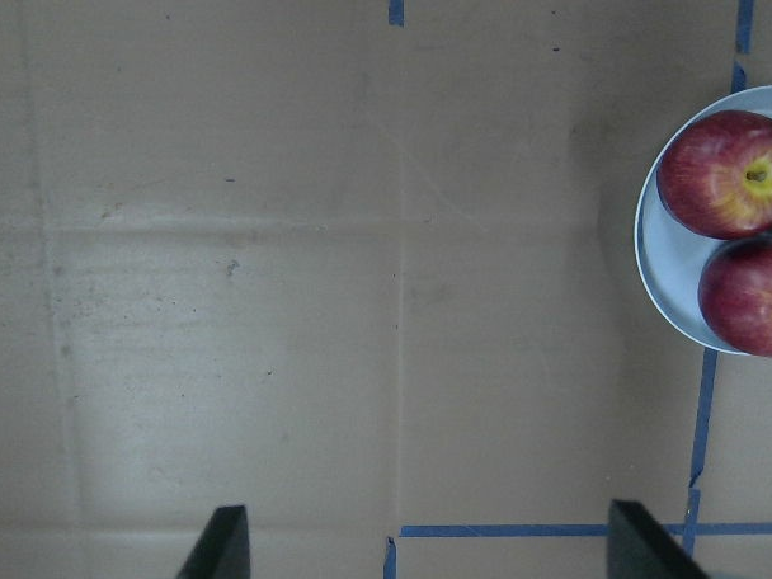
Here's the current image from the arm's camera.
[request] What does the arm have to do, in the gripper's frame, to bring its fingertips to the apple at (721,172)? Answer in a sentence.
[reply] The apple at (721,172) is 18.5 cm to the right, 11.7 cm up and 19.8 cm forward.
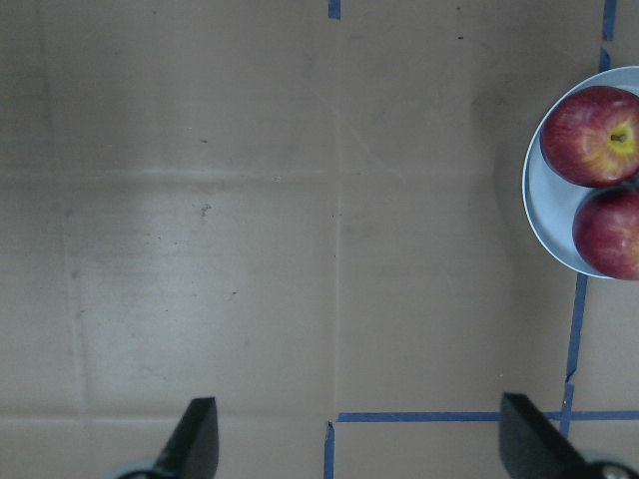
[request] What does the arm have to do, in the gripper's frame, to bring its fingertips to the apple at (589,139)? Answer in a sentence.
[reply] The apple at (589,139) is 18.5 cm to the right, 11.4 cm up and 19.6 cm forward.
